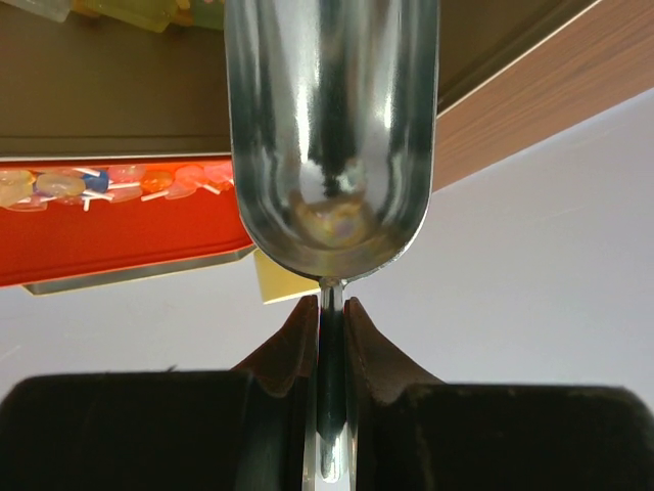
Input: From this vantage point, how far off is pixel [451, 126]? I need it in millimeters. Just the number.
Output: 340
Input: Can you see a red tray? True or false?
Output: True
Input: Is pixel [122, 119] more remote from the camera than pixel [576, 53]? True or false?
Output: False
